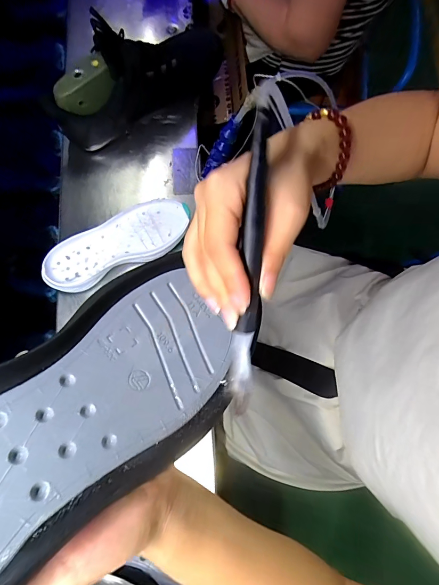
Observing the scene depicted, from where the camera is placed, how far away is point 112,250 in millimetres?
502

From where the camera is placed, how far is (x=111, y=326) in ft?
0.725

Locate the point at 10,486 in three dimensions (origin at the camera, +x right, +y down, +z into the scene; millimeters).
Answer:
(-102, 94, 157)

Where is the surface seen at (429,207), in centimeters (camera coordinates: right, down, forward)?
(28.2, -11.4, 43.3)

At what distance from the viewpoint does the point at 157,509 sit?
0.608 ft

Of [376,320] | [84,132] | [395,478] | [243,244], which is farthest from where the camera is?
[84,132]

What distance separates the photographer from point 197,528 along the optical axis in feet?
0.657

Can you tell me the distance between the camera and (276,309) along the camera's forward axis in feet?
1.411

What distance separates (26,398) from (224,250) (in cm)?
13.6

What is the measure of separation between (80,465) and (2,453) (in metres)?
0.038

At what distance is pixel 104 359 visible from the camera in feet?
0.687

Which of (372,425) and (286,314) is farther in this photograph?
(286,314)

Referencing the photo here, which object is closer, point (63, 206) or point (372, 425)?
point (372, 425)

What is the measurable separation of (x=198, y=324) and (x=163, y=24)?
0.613 m

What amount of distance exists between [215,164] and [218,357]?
12.96 inches

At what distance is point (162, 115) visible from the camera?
0.544 m

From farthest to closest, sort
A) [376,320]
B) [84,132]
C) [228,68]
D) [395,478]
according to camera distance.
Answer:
[228,68]
[84,132]
[376,320]
[395,478]

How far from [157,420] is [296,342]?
22.7cm

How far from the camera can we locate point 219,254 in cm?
18.0

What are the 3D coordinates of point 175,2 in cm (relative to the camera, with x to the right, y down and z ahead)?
(-7.7, -50.1, 55.8)

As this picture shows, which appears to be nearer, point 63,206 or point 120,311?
point 120,311

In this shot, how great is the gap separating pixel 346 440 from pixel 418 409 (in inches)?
4.67

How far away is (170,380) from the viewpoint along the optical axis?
0.223 metres
